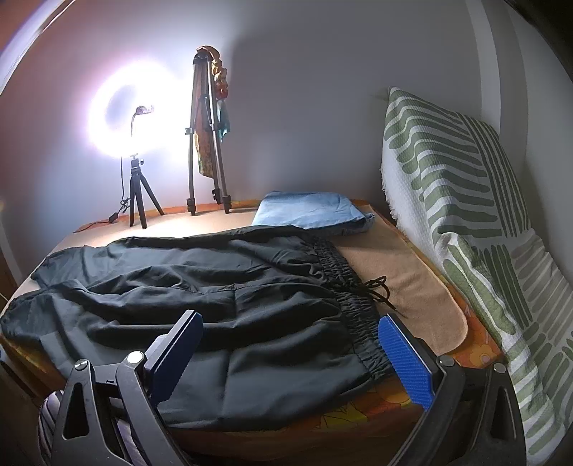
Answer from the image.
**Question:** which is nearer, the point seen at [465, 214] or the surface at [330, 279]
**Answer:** The surface at [330, 279].

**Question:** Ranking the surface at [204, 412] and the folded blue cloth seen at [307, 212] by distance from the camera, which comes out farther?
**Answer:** The folded blue cloth seen at [307, 212].

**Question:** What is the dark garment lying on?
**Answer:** It is lying on a brown tabletop.

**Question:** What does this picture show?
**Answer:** A dark grey garment is spread out on a brown table, with a folded blue cloth behind it and black gripper fingers in the foreground.

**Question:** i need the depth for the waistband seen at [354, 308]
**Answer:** About 277 mm.

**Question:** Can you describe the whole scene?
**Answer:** A dark garment with a gathered edge and a tied cord lies across a brown table, with a folded blue cloth near the back. Two tripod-like stands rise behind it, next to a bright glow against a grey wall. Green and white striped fabric stands to the right, and two black gripper fingers reach in from the bottom.

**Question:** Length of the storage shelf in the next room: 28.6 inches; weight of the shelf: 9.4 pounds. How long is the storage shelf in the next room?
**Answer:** The storage shelf is 28.6 inches long.

